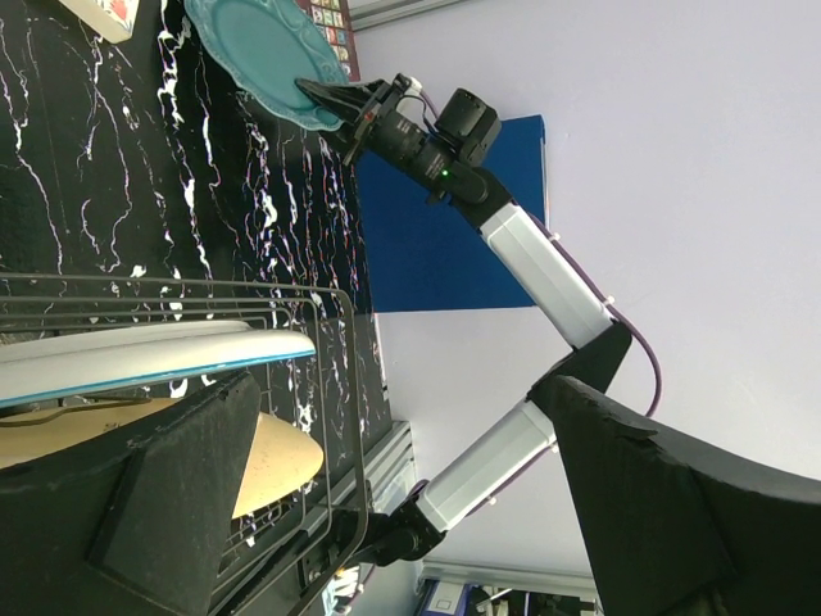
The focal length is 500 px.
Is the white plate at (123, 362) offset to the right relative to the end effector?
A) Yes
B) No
B) No
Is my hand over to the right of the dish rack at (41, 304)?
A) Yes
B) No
A) Yes
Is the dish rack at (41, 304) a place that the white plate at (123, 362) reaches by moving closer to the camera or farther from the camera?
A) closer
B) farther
B) farther
